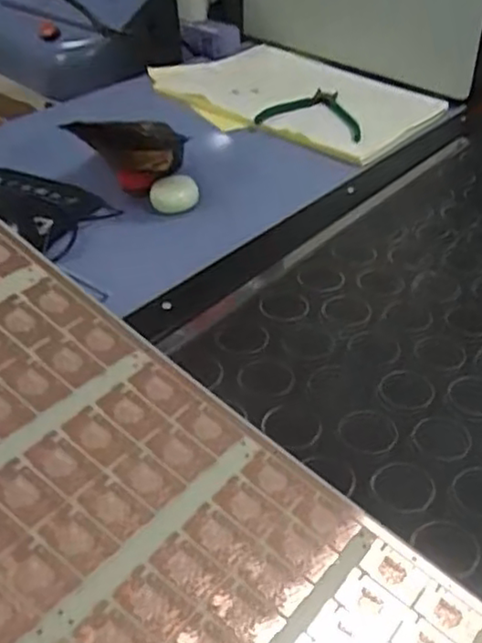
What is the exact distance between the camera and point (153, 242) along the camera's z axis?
2.158 ft

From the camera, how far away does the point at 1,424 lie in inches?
14.08

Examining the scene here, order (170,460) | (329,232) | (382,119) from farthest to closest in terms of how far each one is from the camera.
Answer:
(382,119) → (329,232) → (170,460)

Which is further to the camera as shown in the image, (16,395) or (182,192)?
(182,192)

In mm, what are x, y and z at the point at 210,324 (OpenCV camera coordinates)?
(-22, 5, 545)

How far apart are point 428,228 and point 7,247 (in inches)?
15.98

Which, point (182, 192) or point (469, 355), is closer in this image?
point (469, 355)

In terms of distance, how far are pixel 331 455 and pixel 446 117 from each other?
2.089 ft

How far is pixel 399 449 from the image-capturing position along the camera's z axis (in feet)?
1.411

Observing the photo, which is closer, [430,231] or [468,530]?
[468,530]

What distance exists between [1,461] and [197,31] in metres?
0.858

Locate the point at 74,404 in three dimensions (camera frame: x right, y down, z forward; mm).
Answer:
(-90, 47, 377)

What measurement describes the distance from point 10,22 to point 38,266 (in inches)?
57.59

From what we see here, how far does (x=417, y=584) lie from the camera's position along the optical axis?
33.1 centimetres

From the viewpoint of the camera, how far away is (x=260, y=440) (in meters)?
0.385

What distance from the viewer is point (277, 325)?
545mm

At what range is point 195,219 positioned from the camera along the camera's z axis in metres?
0.709

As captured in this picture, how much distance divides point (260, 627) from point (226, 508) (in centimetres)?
6.7

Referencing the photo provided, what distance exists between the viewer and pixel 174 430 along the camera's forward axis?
1.235 ft

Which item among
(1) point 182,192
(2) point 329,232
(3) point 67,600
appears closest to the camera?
(3) point 67,600

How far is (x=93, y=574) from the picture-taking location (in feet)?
1.026

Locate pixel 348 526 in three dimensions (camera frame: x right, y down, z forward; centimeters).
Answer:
(5.9, 11.3, 34.9)

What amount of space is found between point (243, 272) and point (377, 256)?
127mm
